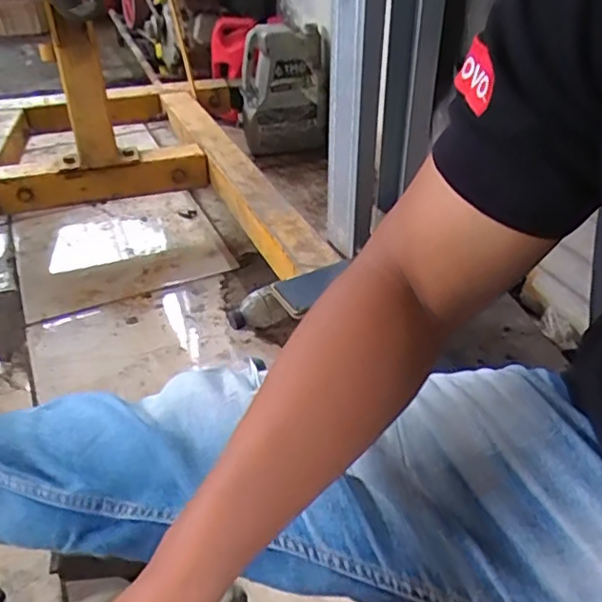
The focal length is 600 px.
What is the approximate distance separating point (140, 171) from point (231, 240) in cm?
22.5

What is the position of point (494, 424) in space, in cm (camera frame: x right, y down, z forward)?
(13.8, 8.8, 42.9)

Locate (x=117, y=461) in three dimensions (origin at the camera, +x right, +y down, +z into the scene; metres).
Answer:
(-0.149, 0.130, 0.491)

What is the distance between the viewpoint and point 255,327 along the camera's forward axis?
1026 mm

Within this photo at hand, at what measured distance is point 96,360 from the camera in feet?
3.207

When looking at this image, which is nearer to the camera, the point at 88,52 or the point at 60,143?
the point at 88,52

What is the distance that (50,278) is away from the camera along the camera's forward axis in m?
1.180

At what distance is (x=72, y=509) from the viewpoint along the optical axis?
477 mm

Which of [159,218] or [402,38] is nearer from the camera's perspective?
[402,38]

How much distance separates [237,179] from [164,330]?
30.9 cm

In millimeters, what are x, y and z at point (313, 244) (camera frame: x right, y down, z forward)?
(20, -88, 941)

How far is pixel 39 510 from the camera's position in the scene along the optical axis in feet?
1.596

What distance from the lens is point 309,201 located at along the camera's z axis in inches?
54.78

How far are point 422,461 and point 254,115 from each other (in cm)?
125.1

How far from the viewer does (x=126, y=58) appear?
7.035ft

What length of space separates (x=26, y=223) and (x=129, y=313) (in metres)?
0.415

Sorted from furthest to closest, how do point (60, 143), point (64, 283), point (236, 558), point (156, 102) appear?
point (60, 143)
point (156, 102)
point (64, 283)
point (236, 558)

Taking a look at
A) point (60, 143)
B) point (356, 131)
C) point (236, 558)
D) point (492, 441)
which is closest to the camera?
point (236, 558)

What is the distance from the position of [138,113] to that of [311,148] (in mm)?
431

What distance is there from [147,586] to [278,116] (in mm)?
1333

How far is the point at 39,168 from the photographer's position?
3.789 ft

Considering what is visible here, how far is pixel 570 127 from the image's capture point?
279mm
